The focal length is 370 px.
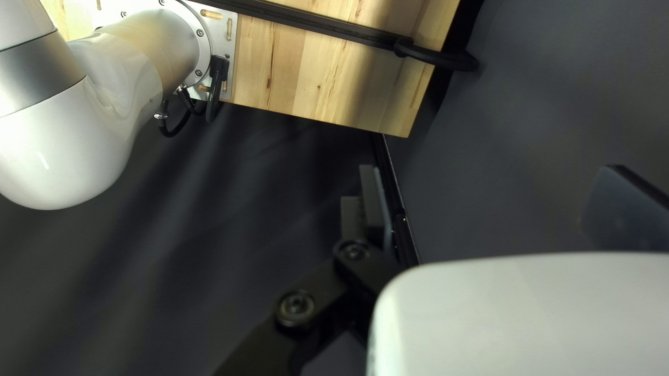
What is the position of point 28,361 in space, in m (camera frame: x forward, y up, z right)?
(0.470, -0.223, -0.386)

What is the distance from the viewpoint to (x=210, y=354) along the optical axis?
0.515 m

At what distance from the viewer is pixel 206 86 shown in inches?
21.25

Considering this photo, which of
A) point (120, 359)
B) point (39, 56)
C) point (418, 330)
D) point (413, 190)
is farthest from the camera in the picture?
point (413, 190)

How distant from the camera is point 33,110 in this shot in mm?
249

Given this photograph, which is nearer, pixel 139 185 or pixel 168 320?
pixel 168 320

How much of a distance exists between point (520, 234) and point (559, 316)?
1.443 ft

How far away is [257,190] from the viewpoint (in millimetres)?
740

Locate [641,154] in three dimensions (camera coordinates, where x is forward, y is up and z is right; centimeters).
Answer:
(32.6, 2.7, 27.3)

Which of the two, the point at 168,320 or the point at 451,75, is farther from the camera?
the point at 451,75

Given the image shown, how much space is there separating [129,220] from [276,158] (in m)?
0.312

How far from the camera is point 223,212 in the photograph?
689 millimetres

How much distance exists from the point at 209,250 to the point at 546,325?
2.032 feet

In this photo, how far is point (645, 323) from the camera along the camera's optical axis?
65 millimetres

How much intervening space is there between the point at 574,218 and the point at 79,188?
1.518ft

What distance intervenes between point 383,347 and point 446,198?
599 millimetres

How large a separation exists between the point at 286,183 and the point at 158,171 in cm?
25.3

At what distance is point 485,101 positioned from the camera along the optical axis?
1.798ft

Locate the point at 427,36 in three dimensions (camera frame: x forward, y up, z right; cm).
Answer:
(51.2, 20.7, 13.3)

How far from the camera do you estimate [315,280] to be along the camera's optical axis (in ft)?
0.332

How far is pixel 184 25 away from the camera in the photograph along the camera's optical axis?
469 mm

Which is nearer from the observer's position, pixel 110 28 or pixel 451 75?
pixel 110 28

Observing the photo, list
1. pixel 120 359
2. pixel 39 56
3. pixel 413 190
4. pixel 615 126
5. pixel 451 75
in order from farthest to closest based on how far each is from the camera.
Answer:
pixel 413 190 → pixel 451 75 → pixel 120 359 → pixel 615 126 → pixel 39 56
